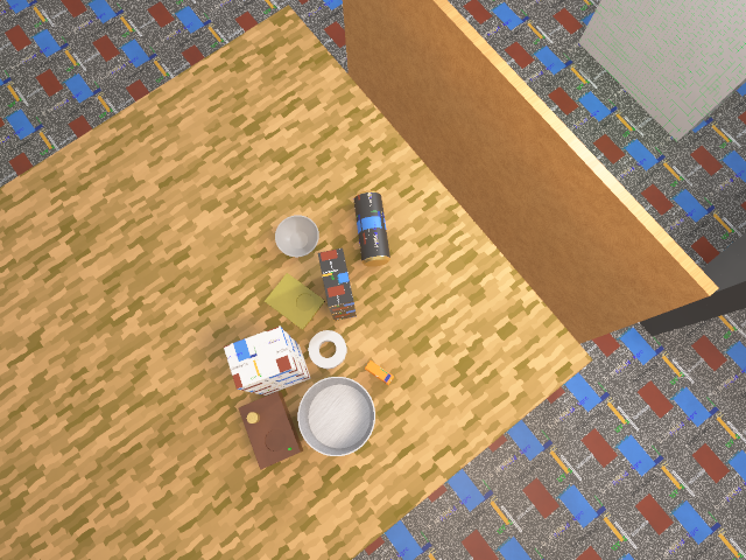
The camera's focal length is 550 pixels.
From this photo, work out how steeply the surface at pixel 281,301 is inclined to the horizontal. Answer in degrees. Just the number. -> 0
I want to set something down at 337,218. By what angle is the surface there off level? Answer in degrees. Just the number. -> 0
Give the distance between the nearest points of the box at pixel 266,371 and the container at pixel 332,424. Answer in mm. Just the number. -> 21
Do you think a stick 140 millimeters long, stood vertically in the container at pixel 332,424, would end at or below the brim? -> No.
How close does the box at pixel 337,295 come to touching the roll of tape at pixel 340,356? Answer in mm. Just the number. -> 21
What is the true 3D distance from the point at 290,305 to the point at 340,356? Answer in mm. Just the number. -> 134
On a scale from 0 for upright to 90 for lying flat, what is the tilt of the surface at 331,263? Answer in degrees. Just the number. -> 90
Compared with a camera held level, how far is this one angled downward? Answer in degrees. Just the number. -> 76
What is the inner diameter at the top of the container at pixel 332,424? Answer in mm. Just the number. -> 122
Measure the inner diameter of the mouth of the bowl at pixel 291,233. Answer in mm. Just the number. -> 77
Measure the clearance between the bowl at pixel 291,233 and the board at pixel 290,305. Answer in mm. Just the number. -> 32
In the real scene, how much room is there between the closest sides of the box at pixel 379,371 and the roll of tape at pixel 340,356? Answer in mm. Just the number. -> 42
